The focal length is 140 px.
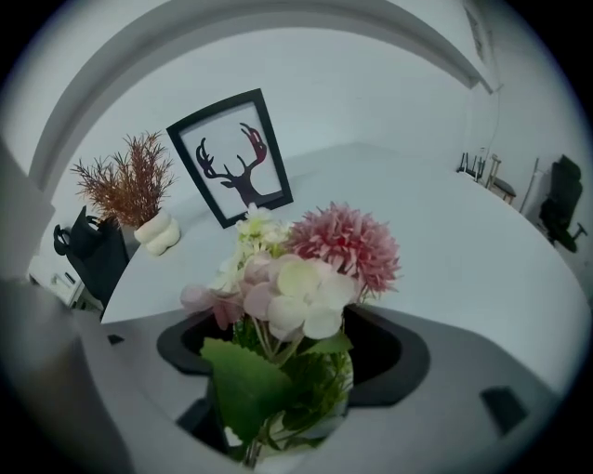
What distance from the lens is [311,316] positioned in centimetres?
8.0

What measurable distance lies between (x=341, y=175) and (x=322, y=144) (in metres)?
0.357

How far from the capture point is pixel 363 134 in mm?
576

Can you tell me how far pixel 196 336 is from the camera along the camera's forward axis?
0.201 feet

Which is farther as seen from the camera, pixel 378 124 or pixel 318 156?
pixel 378 124

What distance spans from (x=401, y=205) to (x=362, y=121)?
0.620m

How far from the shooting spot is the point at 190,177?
0.472 meters

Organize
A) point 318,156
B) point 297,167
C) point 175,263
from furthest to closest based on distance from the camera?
point 318,156 > point 297,167 > point 175,263

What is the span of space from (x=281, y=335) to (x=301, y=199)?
241mm

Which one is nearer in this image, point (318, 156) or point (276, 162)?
point (276, 162)

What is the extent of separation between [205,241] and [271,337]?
0.240m

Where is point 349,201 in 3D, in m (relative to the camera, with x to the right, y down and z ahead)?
(0.096, -0.064, 0.240)

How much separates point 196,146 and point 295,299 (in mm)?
244

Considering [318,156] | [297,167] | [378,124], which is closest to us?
[297,167]

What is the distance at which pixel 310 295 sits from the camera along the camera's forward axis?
8.3cm

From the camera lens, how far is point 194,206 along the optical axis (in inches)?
15.86

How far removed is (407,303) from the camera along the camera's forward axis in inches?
4.24

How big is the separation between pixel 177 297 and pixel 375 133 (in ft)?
3.181

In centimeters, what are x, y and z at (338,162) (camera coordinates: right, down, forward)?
(13.0, -22.7, 39.1)

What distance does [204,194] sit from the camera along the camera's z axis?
211mm

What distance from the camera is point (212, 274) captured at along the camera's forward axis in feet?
0.609

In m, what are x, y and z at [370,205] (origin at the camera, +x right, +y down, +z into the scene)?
(0.124, -0.052, 0.219)

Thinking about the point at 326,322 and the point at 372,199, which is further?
the point at 372,199
